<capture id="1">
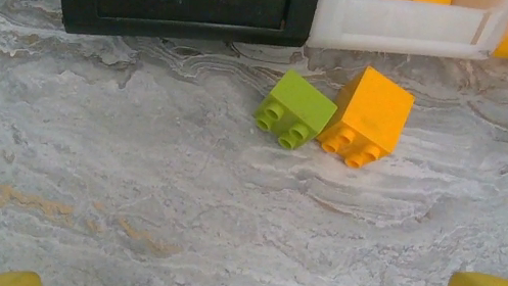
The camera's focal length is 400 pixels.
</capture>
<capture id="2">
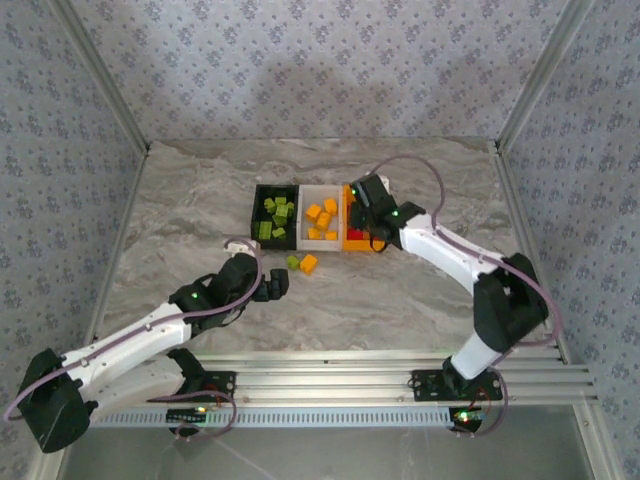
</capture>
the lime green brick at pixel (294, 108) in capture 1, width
around 3.1 cm
